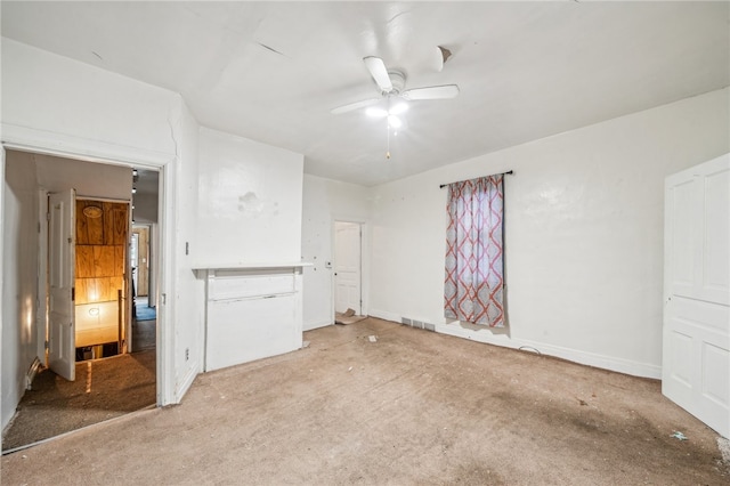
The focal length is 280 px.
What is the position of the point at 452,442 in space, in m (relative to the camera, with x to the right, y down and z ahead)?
(0.62, 1.41, 2.01)

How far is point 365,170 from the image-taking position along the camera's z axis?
16.0 feet

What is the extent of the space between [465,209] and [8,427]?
5112mm

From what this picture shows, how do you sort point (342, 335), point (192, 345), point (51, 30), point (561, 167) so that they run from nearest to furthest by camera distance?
point (51, 30)
point (192, 345)
point (561, 167)
point (342, 335)

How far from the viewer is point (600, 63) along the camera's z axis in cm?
215

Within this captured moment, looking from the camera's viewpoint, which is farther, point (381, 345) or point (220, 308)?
point (381, 345)

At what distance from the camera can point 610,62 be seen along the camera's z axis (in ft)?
7.03

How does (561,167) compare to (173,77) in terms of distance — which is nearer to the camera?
(173,77)

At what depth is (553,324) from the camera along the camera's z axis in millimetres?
3545

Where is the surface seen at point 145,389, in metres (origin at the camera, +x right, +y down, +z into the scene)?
(-2.18, 1.45, 2.82)

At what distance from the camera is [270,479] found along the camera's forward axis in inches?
66.3

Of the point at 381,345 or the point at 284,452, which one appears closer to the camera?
the point at 284,452

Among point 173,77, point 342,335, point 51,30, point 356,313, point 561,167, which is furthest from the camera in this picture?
point 356,313

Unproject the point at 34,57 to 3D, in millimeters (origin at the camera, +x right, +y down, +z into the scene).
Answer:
(-2231, -1253, 1925)

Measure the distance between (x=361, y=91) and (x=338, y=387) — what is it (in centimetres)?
279

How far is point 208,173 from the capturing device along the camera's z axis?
10.8 feet

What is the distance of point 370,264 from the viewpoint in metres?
5.93

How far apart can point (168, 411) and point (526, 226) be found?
4362 mm

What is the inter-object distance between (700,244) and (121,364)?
596 centimetres

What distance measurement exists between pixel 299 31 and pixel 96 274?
14.3 feet

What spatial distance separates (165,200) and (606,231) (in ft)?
14.7

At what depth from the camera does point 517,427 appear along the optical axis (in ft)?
7.15

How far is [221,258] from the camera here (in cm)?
338
